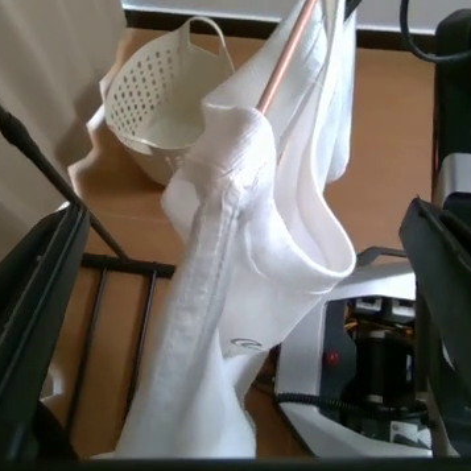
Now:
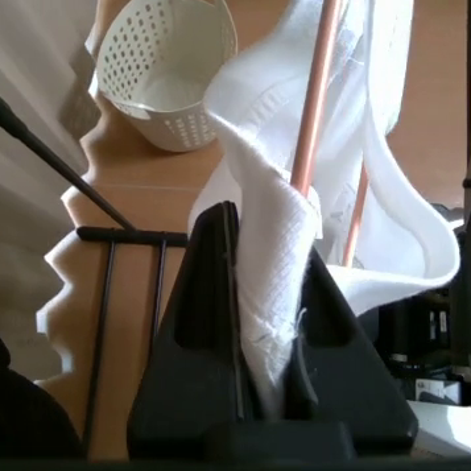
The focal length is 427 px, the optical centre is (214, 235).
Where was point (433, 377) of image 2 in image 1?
[407, 421]
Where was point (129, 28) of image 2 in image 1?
[139, 71]
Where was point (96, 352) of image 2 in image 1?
[78, 377]
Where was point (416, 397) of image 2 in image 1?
[390, 439]
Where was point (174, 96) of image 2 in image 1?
[175, 136]
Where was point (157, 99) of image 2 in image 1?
[159, 137]
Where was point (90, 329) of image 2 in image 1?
[74, 353]
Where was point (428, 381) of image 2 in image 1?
[402, 424]
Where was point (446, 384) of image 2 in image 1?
[420, 428]
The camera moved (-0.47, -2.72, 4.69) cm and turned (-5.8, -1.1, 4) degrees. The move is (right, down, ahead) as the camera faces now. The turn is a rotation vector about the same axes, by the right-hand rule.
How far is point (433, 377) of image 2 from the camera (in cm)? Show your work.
In image 1: (407, 421)
Lens distortion: small
With the camera's turn undone = (407, 421) rotated by (5.8, 1.1, -4) degrees = (420, 359)
Shift in y = 359 − 377 = -18 px
Pixels from centre = 359 − 235 = 124 px
Depth = (focal length × move down − pixels from centre × move ahead) ÷ shift = (427 × (-2.72) − 124 × 4.69) ÷ (-18) = (-1161.44 − 581.56) ÷ (-18) = -1743 ÷ (-18) = 96.8 cm
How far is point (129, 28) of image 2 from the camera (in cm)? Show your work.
In image 1: (139, 71)
Lens distortion: small
With the camera's turn undone = (139, 71) rotated by (5.8, 1.1, -4) degrees = (131, 26)
Shift in x = 131 − 129 = 2 px, too small to triangulate
Depth ≈ 121.8 cm
